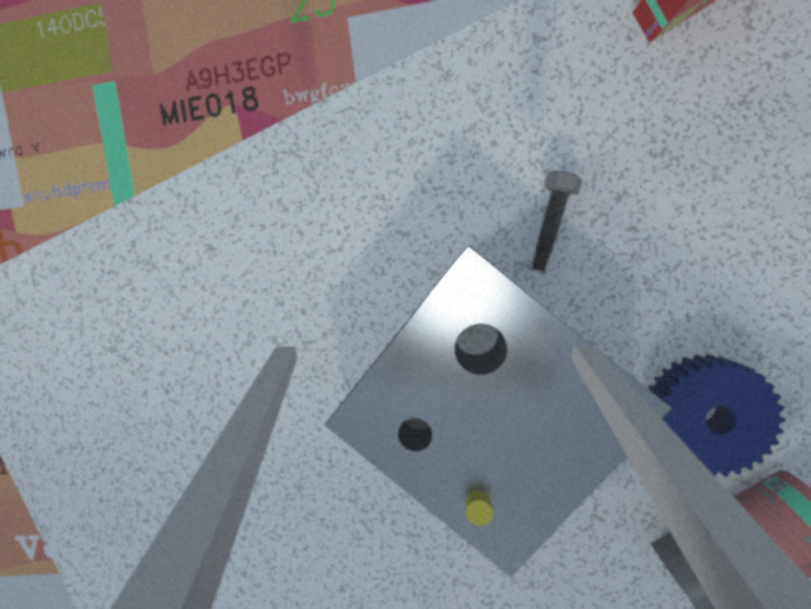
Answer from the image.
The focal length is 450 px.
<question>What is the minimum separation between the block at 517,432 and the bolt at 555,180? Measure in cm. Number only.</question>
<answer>0.9</answer>
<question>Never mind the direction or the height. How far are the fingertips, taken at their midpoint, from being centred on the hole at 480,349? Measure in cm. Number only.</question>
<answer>1.6</answer>
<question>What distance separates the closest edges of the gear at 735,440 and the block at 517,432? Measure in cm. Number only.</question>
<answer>0.7</answer>
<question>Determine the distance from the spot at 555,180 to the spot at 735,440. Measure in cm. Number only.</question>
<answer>12.5</answer>
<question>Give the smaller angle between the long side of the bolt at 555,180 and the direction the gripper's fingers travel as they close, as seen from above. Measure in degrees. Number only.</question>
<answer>76</answer>
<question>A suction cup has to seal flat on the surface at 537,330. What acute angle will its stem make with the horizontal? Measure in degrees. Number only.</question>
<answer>90</answer>
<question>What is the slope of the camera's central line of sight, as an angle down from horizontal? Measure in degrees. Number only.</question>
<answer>82</answer>
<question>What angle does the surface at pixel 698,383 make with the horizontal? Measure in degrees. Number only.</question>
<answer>0</answer>
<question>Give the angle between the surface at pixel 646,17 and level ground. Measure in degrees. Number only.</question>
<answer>90</answer>
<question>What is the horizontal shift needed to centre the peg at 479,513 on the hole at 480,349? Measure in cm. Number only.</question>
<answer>5.9</answer>
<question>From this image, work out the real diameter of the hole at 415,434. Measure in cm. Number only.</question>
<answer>1.3</answer>
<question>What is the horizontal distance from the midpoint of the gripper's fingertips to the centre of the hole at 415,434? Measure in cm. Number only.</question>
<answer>4.0</answer>
